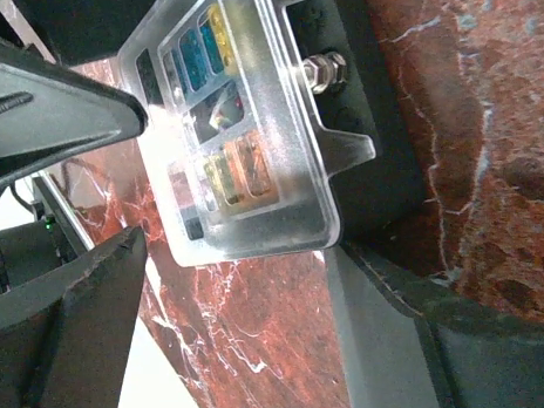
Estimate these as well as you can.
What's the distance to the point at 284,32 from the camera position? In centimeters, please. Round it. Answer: 11 cm
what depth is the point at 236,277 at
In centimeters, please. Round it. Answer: 21 cm
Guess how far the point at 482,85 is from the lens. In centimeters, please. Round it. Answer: 10 cm
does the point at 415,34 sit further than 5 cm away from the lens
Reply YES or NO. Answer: YES
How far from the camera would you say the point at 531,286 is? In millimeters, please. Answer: 109 mm
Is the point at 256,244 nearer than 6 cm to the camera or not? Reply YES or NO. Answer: NO
